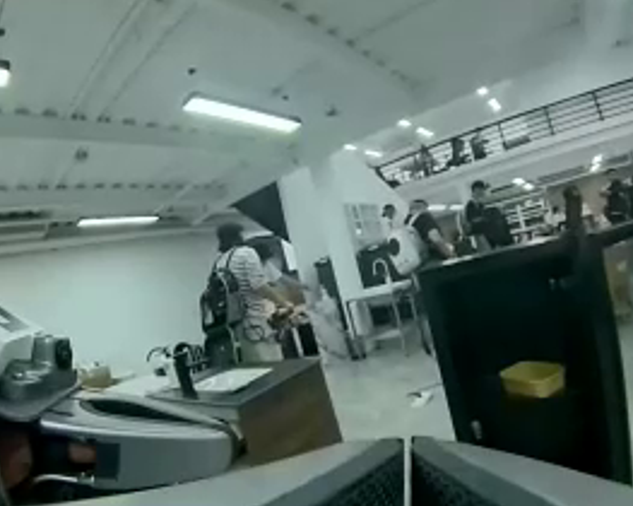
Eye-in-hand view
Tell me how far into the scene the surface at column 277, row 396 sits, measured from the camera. 139 centimetres
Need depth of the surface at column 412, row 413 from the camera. 237 centimetres
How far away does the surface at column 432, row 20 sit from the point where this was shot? 262 centimetres
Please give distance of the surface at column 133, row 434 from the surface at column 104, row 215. 584 centimetres
